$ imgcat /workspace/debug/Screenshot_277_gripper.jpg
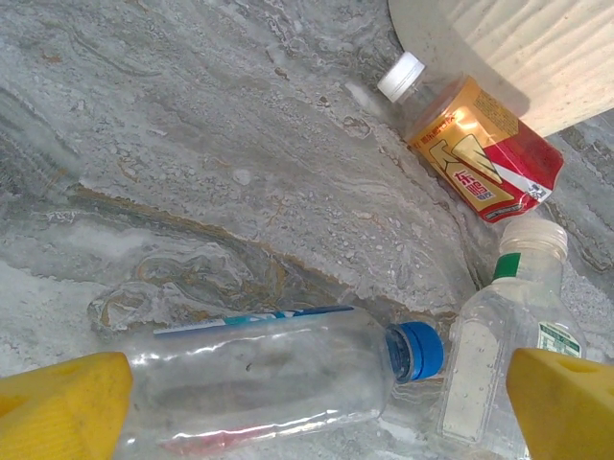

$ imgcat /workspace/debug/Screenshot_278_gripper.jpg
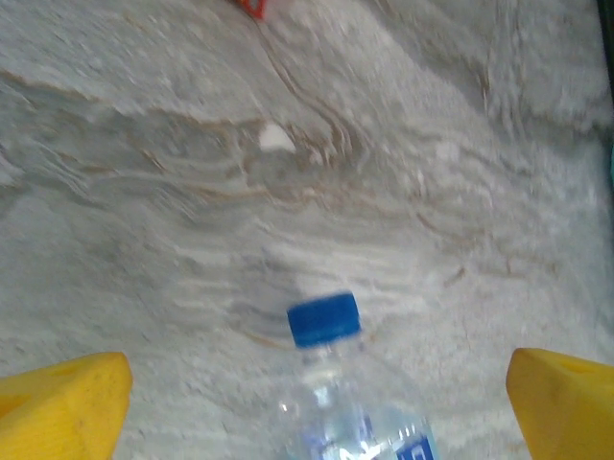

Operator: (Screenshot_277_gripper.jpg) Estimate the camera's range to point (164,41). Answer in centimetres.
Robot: Approximately 23 cm.
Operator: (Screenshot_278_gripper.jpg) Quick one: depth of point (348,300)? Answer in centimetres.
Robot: Approximately 17 cm.
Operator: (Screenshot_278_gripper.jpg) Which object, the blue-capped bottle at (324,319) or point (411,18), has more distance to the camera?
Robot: Point (411,18).
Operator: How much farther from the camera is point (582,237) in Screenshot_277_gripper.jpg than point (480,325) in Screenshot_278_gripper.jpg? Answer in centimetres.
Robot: 8 cm.
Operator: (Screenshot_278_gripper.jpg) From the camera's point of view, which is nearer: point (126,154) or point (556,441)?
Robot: Point (556,441).
